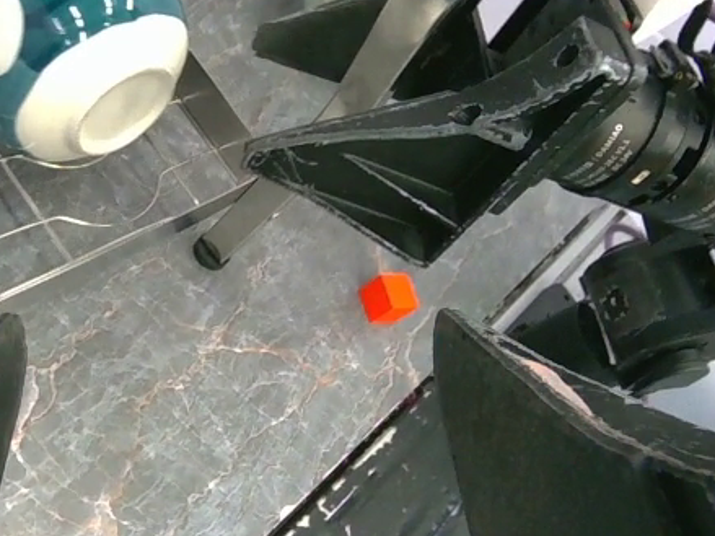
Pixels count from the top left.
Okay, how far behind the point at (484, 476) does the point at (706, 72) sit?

15.3 cm

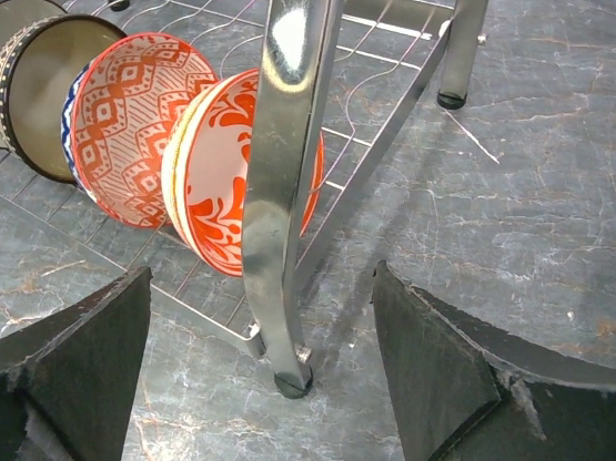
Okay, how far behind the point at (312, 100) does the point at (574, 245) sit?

19.5 cm

